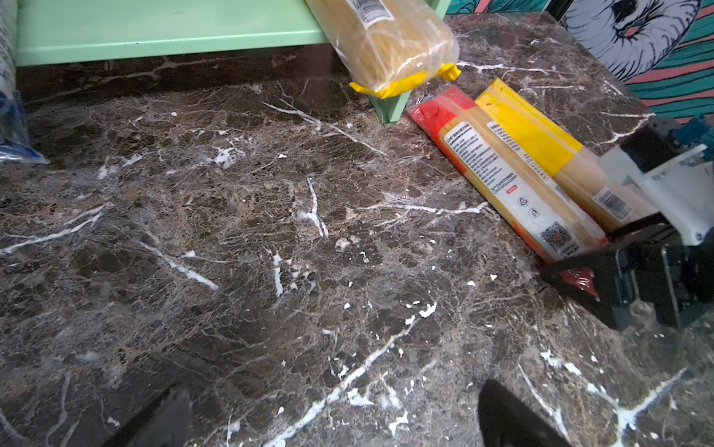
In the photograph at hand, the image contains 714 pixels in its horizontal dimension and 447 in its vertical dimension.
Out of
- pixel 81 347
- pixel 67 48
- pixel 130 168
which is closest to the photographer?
pixel 67 48

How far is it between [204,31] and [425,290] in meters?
0.280

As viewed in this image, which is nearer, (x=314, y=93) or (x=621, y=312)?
(x=621, y=312)

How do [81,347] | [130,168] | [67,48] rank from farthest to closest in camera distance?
[130,168]
[81,347]
[67,48]

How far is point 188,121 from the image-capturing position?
32.8cm

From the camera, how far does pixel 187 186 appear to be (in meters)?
0.291

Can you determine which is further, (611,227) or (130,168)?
(611,227)

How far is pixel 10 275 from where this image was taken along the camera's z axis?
217mm

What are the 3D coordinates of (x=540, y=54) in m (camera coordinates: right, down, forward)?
(0.333, -0.289, 0.574)

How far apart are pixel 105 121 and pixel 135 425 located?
35.8 centimetres

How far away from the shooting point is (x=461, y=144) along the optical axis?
1.223 feet

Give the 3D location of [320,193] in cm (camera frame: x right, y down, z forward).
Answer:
(-4.1, -3.1, 32.4)

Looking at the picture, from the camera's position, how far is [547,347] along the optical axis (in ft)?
0.977

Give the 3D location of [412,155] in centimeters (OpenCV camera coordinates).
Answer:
(6.8, -8.0, 38.2)

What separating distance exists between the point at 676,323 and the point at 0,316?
52.1 cm

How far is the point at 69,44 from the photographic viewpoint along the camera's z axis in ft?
0.591

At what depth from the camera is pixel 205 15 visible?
0.732 feet

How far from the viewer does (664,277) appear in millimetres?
244

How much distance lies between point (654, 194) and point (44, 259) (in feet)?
1.655

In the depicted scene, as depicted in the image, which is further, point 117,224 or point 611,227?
point 611,227

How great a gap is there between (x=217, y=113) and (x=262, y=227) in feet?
0.516

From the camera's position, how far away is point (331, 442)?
0.718 feet

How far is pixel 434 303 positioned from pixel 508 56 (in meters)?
0.472
